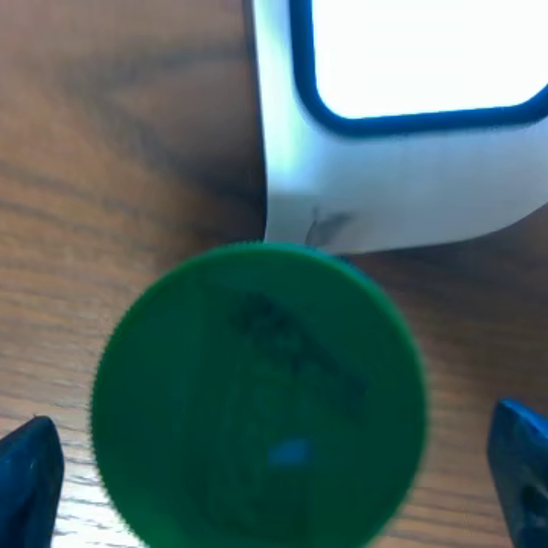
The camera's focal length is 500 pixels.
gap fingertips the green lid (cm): 0.7
